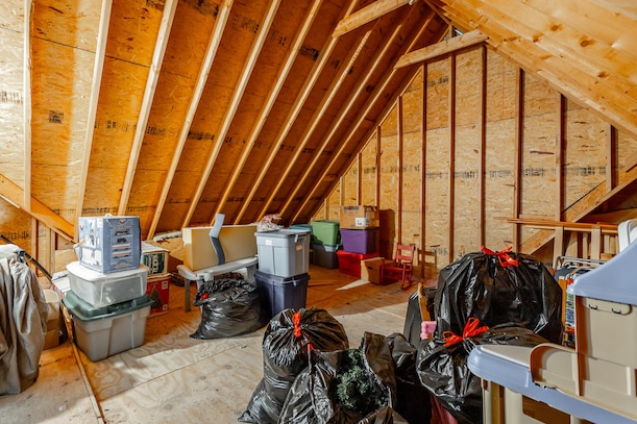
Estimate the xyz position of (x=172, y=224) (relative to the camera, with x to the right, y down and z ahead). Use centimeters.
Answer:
(-205, 17, 449)

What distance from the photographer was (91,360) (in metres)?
2.38

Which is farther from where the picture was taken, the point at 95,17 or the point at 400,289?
the point at 400,289

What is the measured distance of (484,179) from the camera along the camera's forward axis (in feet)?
13.0

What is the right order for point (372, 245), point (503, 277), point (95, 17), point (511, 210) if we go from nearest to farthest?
point (503, 277) < point (95, 17) < point (511, 210) < point (372, 245)

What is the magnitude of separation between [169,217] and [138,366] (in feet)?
7.88

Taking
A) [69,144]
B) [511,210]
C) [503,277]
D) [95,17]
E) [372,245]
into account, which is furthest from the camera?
[372,245]

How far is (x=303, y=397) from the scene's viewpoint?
134 cm

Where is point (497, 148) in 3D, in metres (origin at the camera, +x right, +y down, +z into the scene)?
(2.20, -0.78, 3.86)

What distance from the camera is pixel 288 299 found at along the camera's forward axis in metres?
3.01

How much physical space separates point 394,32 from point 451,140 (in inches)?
60.5

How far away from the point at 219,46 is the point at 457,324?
3043 mm

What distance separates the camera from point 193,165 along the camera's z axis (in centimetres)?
389

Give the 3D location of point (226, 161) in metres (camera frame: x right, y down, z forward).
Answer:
(-1.19, -0.65, 4.12)

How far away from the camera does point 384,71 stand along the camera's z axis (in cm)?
439

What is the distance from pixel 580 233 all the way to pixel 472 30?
258cm

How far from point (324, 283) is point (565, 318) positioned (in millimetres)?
3159

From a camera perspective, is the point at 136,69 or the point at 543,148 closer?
the point at 136,69

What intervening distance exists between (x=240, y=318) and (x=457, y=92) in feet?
12.5

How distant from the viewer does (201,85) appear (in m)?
3.05

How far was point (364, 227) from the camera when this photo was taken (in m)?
4.70

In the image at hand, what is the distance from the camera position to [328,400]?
1.22 meters

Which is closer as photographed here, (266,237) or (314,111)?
(266,237)
